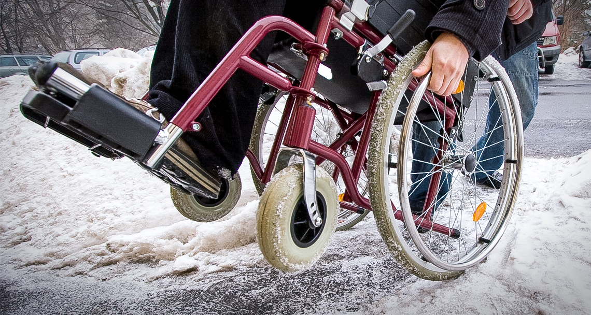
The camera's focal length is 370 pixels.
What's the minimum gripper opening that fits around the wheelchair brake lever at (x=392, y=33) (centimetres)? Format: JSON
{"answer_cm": 2.7}

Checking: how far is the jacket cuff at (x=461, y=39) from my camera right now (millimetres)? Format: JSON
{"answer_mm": 837}

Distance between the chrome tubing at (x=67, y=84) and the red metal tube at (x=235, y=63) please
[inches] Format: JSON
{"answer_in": 11.9}

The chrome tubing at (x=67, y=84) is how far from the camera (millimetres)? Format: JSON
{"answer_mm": 646}

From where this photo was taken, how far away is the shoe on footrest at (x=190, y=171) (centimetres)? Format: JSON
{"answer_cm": 83.3}

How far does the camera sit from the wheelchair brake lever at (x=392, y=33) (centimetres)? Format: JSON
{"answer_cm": 88.9}

